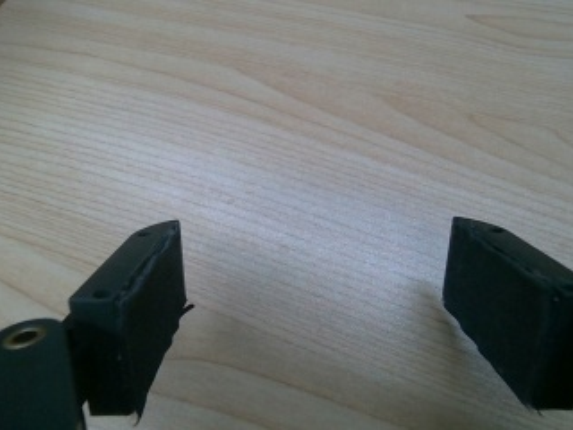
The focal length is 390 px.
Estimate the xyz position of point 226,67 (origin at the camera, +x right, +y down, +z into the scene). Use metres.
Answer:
(-0.025, -0.062, 0.162)

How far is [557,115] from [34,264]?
0.186 metres

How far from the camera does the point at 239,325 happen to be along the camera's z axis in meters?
0.112

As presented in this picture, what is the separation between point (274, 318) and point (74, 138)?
4.18 inches

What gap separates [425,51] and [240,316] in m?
0.126

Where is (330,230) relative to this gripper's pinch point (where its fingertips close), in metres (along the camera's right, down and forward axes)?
(0.006, -0.002, 0.011)

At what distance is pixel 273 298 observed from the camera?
0.377 ft

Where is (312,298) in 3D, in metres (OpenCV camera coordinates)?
(0.008, 0.024, 0.114)

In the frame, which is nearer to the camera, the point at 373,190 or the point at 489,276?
the point at 489,276

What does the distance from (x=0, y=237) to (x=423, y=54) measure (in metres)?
0.171

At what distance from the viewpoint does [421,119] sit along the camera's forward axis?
142mm

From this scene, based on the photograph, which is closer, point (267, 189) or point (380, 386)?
point (380, 386)

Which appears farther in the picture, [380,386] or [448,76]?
[448,76]

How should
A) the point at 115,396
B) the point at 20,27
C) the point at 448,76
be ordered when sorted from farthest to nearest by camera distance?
the point at 20,27 → the point at 448,76 → the point at 115,396

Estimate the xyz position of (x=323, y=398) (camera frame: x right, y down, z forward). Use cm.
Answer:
(1.0, 4.8, 10.1)

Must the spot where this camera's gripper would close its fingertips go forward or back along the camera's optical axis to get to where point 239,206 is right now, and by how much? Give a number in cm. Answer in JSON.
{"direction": "forward", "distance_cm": 1.8}

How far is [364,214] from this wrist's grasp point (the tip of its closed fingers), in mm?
23

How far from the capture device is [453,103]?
0.472 feet

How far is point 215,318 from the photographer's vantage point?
11.3 centimetres

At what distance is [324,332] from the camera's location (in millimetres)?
109

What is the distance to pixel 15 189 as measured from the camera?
14.1cm

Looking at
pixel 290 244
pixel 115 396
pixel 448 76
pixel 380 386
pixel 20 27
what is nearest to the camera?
pixel 115 396

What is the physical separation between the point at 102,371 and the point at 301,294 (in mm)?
62

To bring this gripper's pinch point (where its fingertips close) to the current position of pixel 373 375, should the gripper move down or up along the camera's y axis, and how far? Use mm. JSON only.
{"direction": "down", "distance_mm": 36}

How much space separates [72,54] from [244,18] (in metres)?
0.080

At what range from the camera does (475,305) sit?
0.081 metres

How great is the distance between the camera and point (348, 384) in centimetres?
10.3
